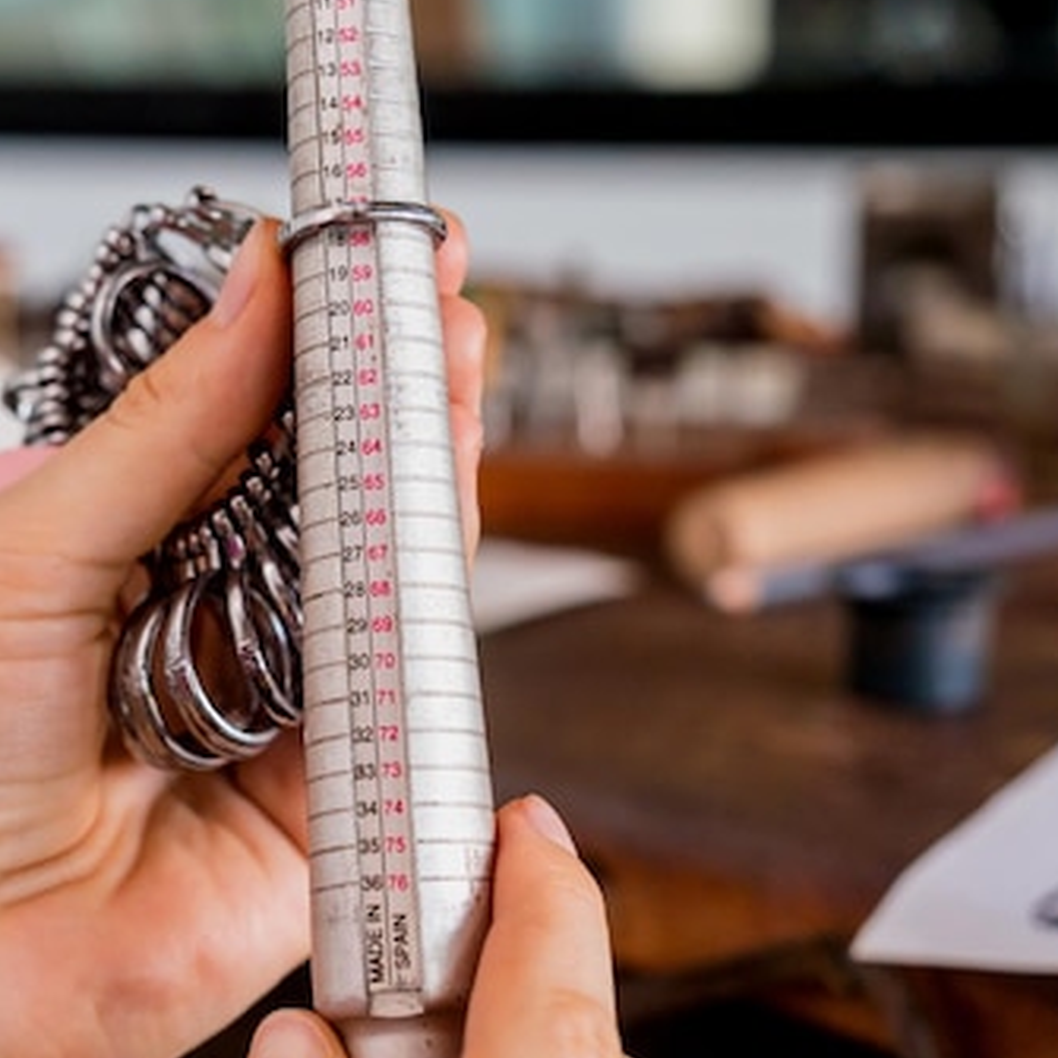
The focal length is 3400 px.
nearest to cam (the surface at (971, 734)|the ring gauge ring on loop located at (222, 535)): the ring gauge ring on loop located at (222, 535)
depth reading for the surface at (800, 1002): 50.7 cm
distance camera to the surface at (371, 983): 39.3 cm
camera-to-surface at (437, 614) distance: 39.8 cm
